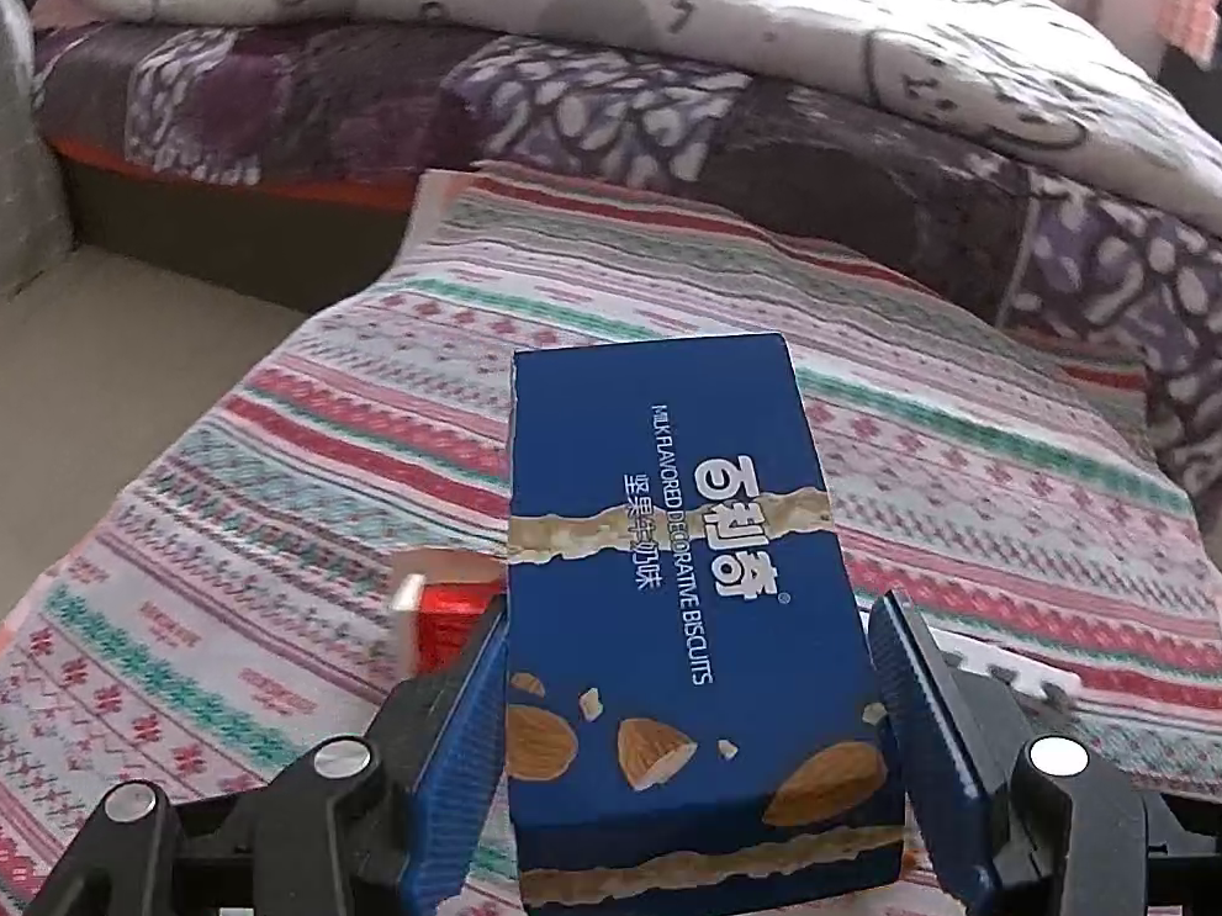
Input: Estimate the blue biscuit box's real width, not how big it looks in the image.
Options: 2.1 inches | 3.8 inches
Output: 2.1 inches
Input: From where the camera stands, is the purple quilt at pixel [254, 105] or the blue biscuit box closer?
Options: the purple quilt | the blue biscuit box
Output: the blue biscuit box
